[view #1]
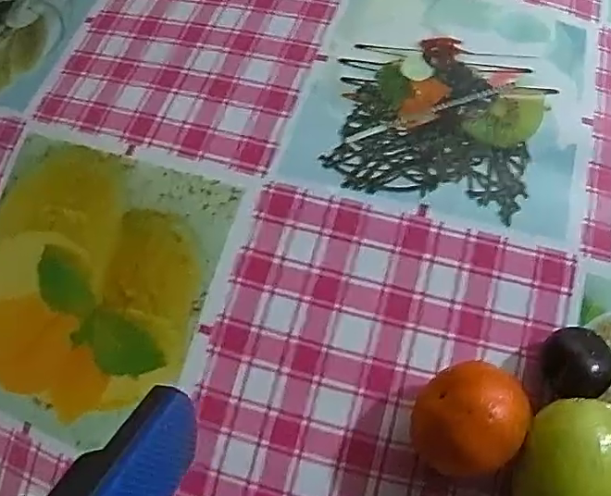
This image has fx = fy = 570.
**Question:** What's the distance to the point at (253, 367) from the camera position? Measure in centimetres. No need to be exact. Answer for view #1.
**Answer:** Around 19 centimeters

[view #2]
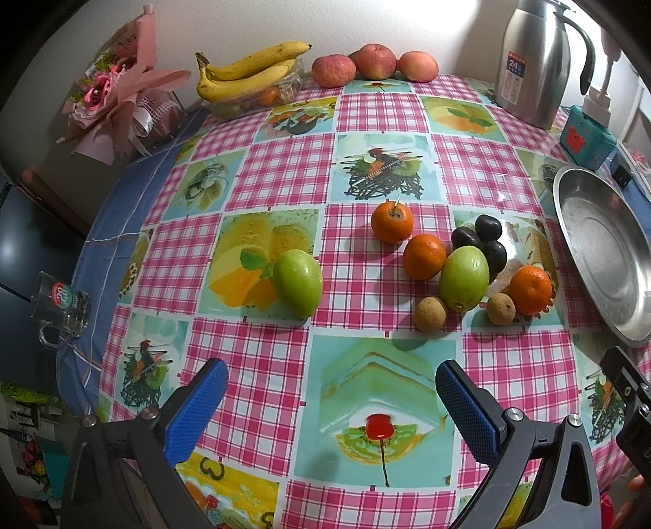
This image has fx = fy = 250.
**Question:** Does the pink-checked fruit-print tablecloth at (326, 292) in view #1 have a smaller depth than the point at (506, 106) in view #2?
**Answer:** Yep

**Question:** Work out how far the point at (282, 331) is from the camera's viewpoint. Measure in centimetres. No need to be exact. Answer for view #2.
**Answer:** Around 20 centimeters

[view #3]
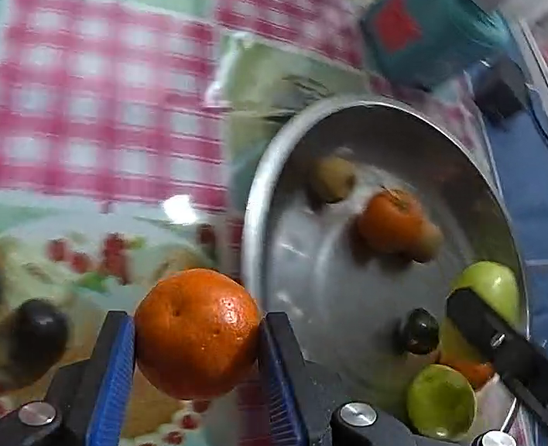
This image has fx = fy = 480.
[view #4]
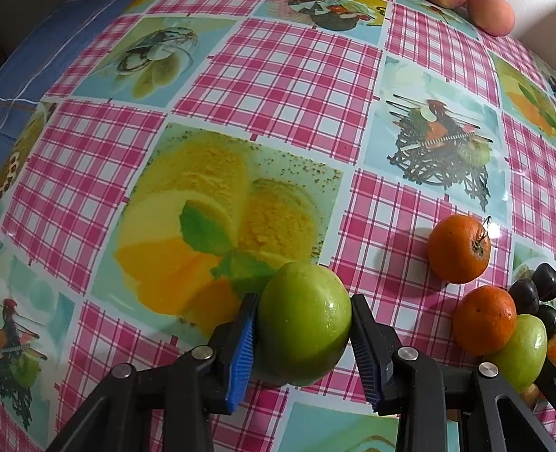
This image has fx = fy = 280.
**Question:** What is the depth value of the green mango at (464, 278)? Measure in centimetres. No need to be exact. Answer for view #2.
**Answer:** Around 15 centimeters

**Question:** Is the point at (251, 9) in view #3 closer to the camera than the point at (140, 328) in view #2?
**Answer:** Nope

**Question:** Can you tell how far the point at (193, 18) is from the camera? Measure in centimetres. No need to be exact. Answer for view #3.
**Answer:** Around 26 centimeters

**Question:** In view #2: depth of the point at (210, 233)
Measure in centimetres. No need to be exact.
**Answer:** Around 25 centimeters

